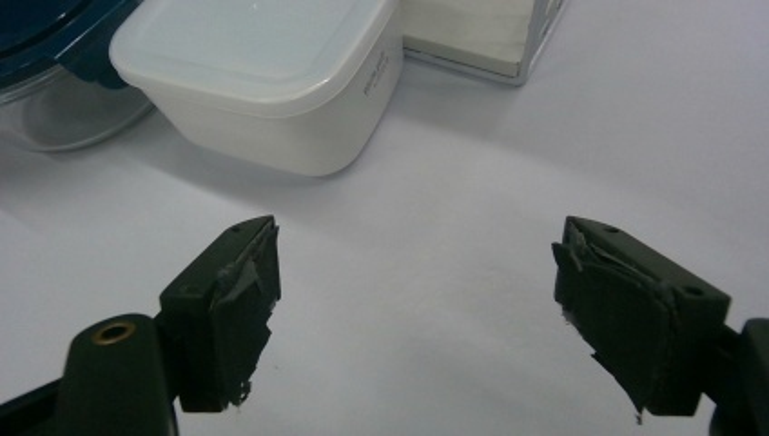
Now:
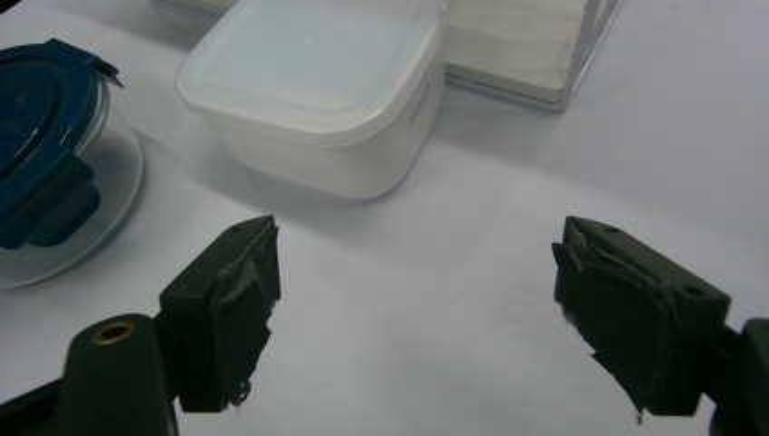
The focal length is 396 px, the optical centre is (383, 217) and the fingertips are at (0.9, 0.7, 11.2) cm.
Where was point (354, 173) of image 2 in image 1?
[306, 147]
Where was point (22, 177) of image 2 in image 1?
out of view
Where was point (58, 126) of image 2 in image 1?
out of view
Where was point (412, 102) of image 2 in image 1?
[365, 72]
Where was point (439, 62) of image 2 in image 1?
[396, 36]
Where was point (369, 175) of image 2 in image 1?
[322, 149]
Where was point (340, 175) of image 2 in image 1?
[290, 149]
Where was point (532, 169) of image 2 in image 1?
[492, 145]
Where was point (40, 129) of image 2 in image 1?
out of view
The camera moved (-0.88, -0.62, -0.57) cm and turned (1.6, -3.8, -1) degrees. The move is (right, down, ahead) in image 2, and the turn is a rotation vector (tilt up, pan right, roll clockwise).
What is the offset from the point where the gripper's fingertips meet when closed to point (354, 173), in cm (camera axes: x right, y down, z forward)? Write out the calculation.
In image 1: (306, 147)
Lens distortion: small
With the camera's turn undone = (306, 147) rotated by (-1.6, 3.8, 1) degrees = (334, 158)
Shift in x = 334 - 354 = -20 px
Pixels from centre = 334 - 383 = -49 px
Depth = (focal length * move right - pixels from centre * move ahead) / shift = (396 * (-0.88) - (-49) * (-0.57)) / (-20) = (-348.48 - 27.93) / (-20) = -376.41 / (-20) = 18.8 cm
Right of the camera = (x - centre x) * depth / focal length = (354 - 383) * 18.8 / 396 = -1.4 cm
Down from the camera = (y - centre y) * depth / focal length = (173 - 217) * 18.8 / 396 = -2.1 cm
Offset = (right, down, depth) - fingertips = (-1.4, -2.1, 18.8) - (0.9, 0.7, 11.2) = (-2.3, -2.8, 7.6) cm
Between the fingers? no
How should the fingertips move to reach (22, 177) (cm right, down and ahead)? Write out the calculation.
In image 1: out of view, so can't triangulate
Depth: about 17.6 cm
Right of the camera: about -16.2 cm
Down from the camera: about -1.8 cm
Offset = (right, down, depth) - fingertips = (-16.2, -1.8, 17.6) - (0.9, 0.7, 11.2) = (-17.1, -2.5, 6.4) cm
Between the fingers? no
